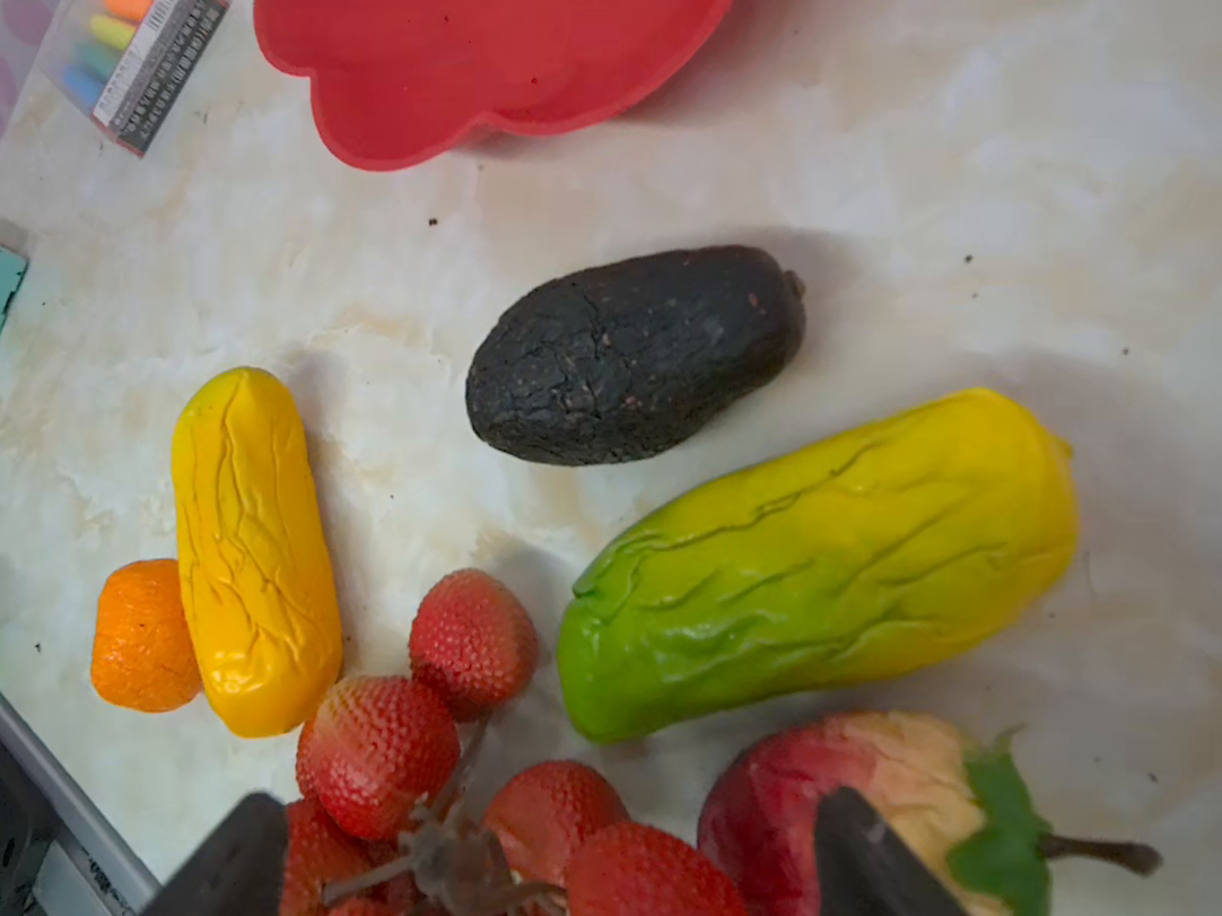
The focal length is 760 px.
Input: If the image were rotated 180 degrees, which side of the orange at x=145, y=672 would the dark avocado be on, right or left?
Output: left
Input: Which way, right or left, should the view swing so the shot moves off the orange at x=145, y=672 and onto the dark avocado?
Output: right
Input: Taking image rows numbered from the bottom, is the row of the dark avocado minus the row of the orange at x=145, y=672 positive or negative?
Output: positive
